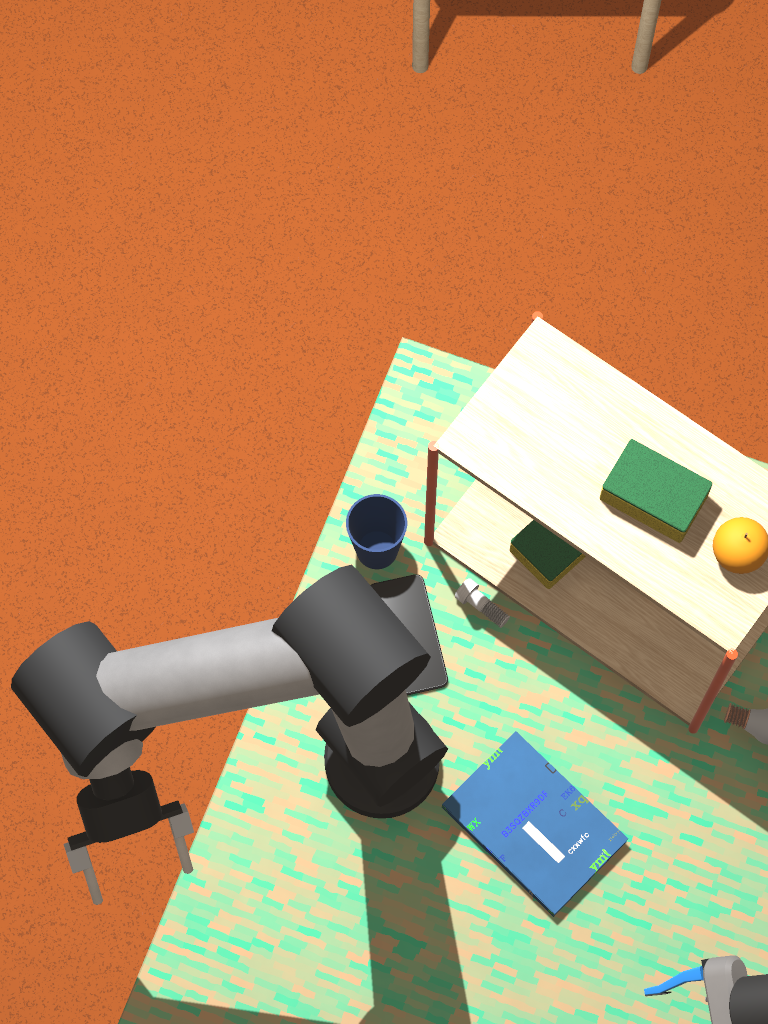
Prompt: please estimate depth for the bulb @ (x=749, y=721)
Response: 2.66 metres

Prompt: please estimate depth for the cup @ (x=376, y=529)
Response: 2.77 metres

Prompt: please estimate depth for point (x=486, y=929)
Response: 2.61 metres

Prompt: please estimate depth for point (x=620, y=601)
Response: 2.73 metres

Prompt: please estimate depth for the sponge @ (x=655, y=490)
Response: 2.40 metres

